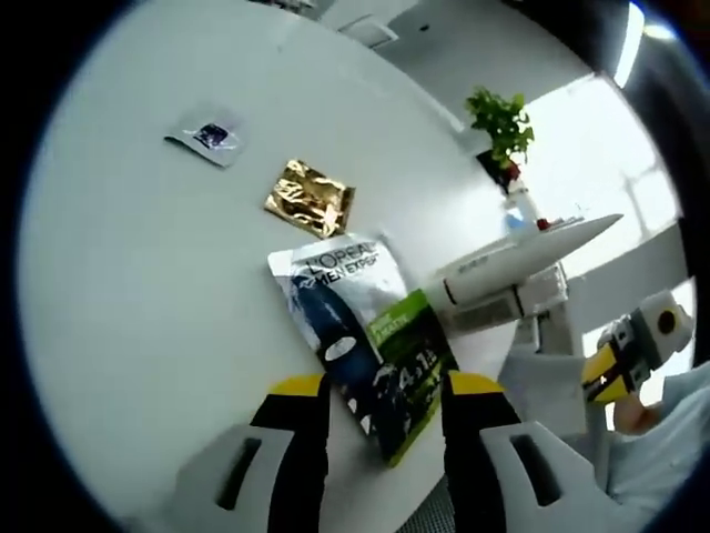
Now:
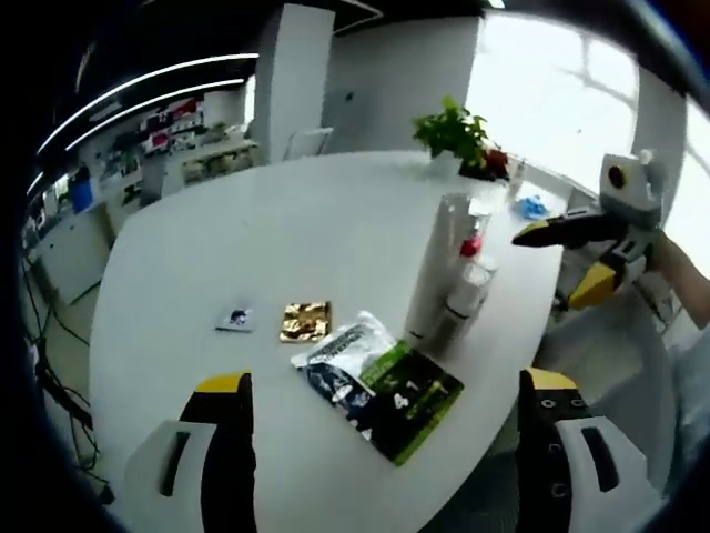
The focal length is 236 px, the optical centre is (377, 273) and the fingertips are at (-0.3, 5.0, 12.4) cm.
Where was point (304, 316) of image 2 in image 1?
[312, 188]
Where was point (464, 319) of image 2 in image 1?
[521, 313]
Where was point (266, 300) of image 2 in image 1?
[265, 136]
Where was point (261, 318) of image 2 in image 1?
[245, 155]
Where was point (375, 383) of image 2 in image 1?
[384, 344]
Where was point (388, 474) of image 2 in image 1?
[376, 478]
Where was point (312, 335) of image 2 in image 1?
[314, 223]
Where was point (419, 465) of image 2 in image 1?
[407, 467]
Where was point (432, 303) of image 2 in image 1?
[500, 282]
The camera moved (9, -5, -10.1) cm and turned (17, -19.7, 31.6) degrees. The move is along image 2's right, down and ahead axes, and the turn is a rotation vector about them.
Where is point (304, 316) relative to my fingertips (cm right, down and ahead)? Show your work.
Same point in image 1: (312, 188)
Lens distortion: small
Corrected for the turn = (312, 188) rotated by (-17, 19.7, -31.6) degrees = (379, 282)
Shift in x = 379 - 304 = 75 px
Pixels from centre = 379 - 377 = 2 px
Depth = (focal length · move right - pixels from centre · move ahead) / shift = (236 · 9 - 2 · (-10.1)) / 75 = (2124 - (-20.2)) / 75 = 2144.2 / 75 = 28.6 cm
Right of the camera ≈ -9.3 cm
Down from the camera ≈ 5.4 cm
From the fingertips = (right, down, depth) - fingertips = (-9.3, 5.4, 28.6) - (-0.3, 5.0, 12.4) = (-9.0, 0.4, 16.2) cm
Between the fingers? no
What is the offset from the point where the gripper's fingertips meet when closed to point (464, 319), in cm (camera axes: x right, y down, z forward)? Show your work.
Same point in image 1: (521, 313)
Lens distortion: too large to triangulate
Depth ≈ 20.5 cm
Right of the camera ≈ 8.0 cm
Down from the camera ≈ 4.2 cm
From the fingertips = (right, down, depth) - fingertips = (8.0, 4.2, 20.5) - (-0.3, 5.0, 12.4) = (8.3, -0.8, 8.1) cm
Between the fingers? no
